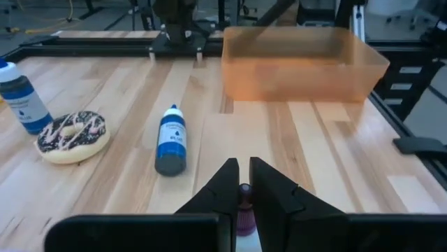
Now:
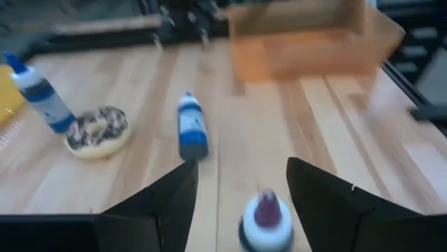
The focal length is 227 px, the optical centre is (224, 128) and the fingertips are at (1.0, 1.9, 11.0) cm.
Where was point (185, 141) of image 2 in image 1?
[162, 154]
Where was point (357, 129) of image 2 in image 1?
[341, 155]
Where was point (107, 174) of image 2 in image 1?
[75, 181]
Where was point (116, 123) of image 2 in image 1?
[92, 128]
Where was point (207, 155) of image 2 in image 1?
[184, 169]
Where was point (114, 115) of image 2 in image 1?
[92, 120]
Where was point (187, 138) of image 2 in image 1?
[164, 150]
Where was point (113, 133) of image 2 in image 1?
[88, 138]
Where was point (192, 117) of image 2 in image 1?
[173, 129]
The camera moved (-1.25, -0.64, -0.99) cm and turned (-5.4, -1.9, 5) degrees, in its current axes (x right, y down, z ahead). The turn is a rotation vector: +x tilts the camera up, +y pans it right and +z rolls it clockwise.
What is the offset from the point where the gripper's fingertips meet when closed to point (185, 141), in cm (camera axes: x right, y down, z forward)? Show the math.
Same point in image 1: (162, 154)
Lens distortion: small
Without the rotation = (162, 154) rotated by (5.4, 1.9, -5) degrees = (172, 137)
Disparity in x = 172 - 185 = -13 px
Pixels from centre = 172 - 224 = -52 px
Depth = (focal length * move right - pixels from centre * move ahead) / disparity = (227 * (-1.25) - (-52) * (-0.99)) / (-13) = (-283.75 - 51.48) / (-13) = -335.23 / (-13) = 25.8 cm
Right of the camera = (x - centre x) * depth / focal length = (185 - 224) * 25.8 / 227 = -4.4 cm
Down from the camera = (y - centre y) * depth / focal length = (141 - 128) * 25.8 / 227 = 1.5 cm
Offset = (right, down, depth) - fingertips = (-4.4, 1.5, 25.8) - (1.0, 1.9, 11.0) = (-5.4, -0.4, 14.8) cm
Between the fingers? no
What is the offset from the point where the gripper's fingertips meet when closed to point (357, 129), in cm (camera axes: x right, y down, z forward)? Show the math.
Same point in image 1: (341, 155)
Lens distortion: small
Without the rotation = (341, 155) rotated by (5.4, 1.9, -5) degrees = (351, 123)
Disparity in x = 351 - 357 = -6 px, too small to triangulate
Depth by eye ~ 29.1 cm
Right of the camera = (x - centre x) * depth / focal length = (357 - 224) * 29.1 / 227 = 17.0 cm
Down from the camera = (y - centre y) * depth / focal length = (129 - 128) * 29.1 / 227 = 0.1 cm
Offset = (right, down, depth) - fingertips = (17.0, 0.1, 29.1) - (1.0, 1.9, 11.0) = (16.0, -1.8, 18.1) cm
Between the fingers? no
